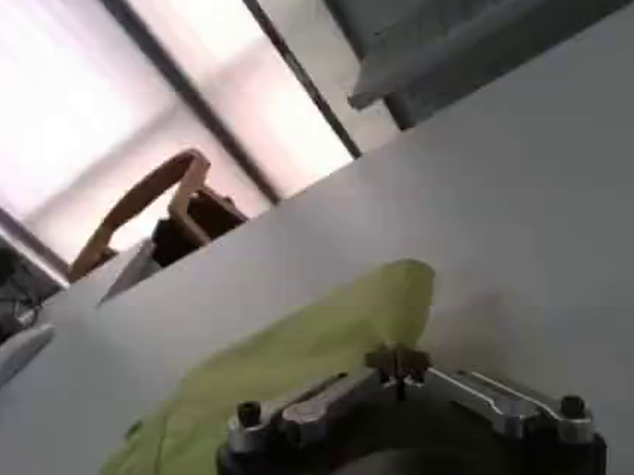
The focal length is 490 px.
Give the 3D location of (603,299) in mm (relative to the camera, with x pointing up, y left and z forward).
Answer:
(-30, -138, 220)

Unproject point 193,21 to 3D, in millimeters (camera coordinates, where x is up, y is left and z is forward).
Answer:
(706, 395, 1700)

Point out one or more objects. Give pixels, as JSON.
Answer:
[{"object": "green hem", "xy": [403, 309]}]

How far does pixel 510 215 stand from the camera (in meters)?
0.32

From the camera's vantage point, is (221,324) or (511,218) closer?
(511,218)

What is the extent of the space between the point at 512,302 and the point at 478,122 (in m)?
0.25

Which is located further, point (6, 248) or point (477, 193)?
point (6, 248)

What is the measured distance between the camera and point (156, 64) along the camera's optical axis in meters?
1.81

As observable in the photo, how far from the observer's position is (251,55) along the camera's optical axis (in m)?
1.71

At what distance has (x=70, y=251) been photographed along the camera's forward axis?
8.404ft

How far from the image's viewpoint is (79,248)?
2.53 metres

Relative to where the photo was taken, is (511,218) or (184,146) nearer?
(511,218)

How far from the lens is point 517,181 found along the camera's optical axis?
340 mm

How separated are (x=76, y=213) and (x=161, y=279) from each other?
187.9 cm

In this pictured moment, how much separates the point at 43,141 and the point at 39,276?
0.67 meters

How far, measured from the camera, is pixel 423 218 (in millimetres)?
387

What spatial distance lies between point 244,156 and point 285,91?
0.34 meters

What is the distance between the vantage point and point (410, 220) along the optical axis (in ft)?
1.31
